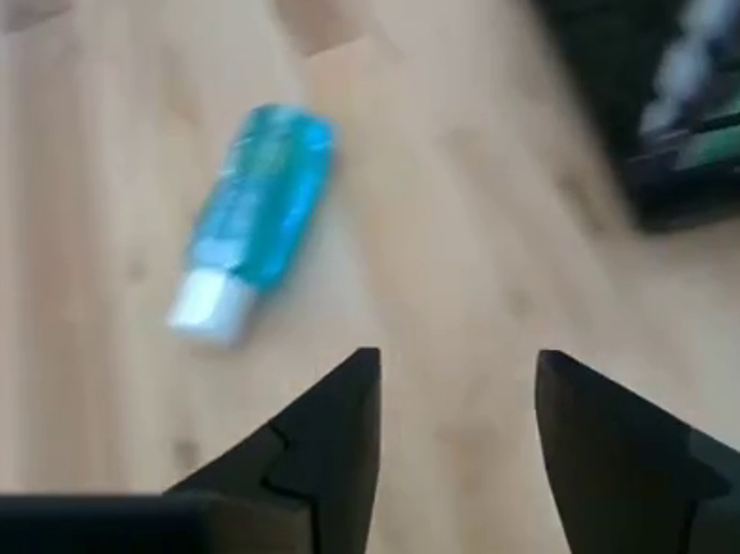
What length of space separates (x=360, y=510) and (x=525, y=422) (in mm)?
114

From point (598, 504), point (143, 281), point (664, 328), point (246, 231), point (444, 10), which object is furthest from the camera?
point (444, 10)

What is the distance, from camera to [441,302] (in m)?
0.207

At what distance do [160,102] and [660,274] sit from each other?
21.6 centimetres

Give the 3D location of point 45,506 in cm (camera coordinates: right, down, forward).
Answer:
(-1.9, 1.3, 3.6)

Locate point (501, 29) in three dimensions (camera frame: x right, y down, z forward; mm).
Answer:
(56, -105, 252)

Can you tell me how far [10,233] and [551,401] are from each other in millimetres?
241

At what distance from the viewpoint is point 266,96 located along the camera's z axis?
0.260 m

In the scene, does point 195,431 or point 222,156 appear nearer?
point 195,431

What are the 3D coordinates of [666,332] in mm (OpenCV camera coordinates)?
(94, 18, 188)

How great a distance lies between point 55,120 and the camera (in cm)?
27.7

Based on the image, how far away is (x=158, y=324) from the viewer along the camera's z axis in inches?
8.81

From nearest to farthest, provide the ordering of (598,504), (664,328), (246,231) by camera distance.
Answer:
(598,504) → (664,328) → (246,231)

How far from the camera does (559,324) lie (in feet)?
0.642

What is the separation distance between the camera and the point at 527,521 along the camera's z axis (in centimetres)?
17.4

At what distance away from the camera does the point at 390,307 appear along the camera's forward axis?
0.210 metres

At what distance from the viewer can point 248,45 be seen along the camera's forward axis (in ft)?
0.902

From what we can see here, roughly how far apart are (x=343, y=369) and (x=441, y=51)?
7.69 inches

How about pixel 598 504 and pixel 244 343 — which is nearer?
pixel 598 504

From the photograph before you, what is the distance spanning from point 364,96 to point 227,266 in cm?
9.6

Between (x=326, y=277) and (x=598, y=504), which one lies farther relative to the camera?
(x=326, y=277)

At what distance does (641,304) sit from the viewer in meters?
0.193

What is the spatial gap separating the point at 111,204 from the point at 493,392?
0.169 m
